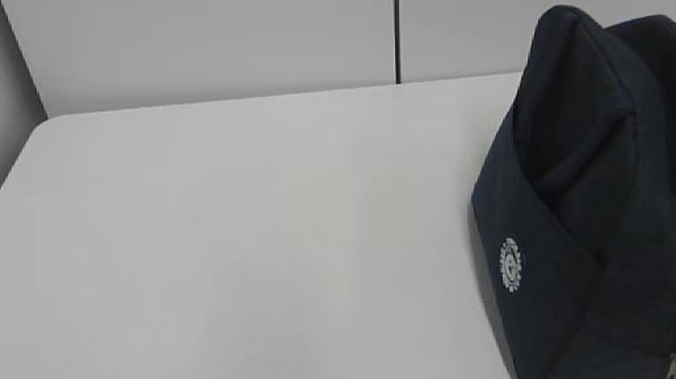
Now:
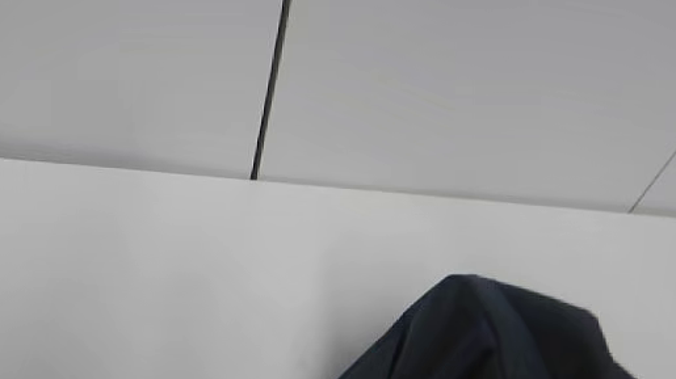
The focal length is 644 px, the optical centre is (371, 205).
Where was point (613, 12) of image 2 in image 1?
out of view
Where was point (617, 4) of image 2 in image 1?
out of view
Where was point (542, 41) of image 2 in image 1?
out of view
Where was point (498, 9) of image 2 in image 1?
out of view
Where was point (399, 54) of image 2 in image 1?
out of view
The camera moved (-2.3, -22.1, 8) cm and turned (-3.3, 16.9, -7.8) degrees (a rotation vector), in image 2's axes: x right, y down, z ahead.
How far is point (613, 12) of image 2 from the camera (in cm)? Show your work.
Match in image 1: out of view, so can't triangulate
Depth by eye ≈ 42.2 cm
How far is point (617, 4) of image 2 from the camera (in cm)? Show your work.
Match in image 1: out of view, so can't triangulate
Depth by eye ≈ 41.8 cm
